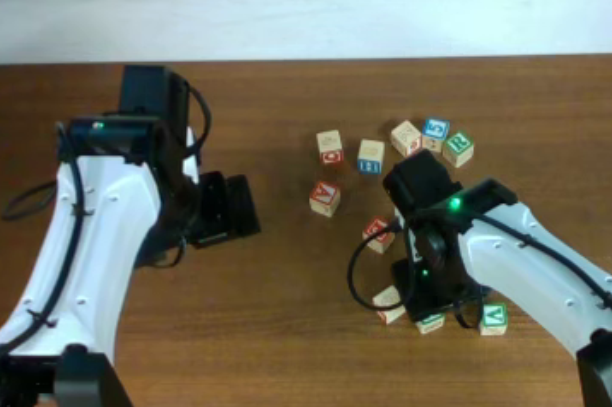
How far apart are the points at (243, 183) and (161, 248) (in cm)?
10.8
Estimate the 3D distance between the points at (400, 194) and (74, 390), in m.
0.398
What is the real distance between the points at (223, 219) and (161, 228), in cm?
6.5
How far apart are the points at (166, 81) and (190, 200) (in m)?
0.108
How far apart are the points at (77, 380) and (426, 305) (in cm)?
44.2
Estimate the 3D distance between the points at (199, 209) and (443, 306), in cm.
27.3
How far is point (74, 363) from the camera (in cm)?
46.1
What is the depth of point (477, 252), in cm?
64.0
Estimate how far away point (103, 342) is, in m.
0.498
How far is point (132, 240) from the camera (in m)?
0.568
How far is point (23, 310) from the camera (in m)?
0.491
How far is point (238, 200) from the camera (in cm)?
79.6
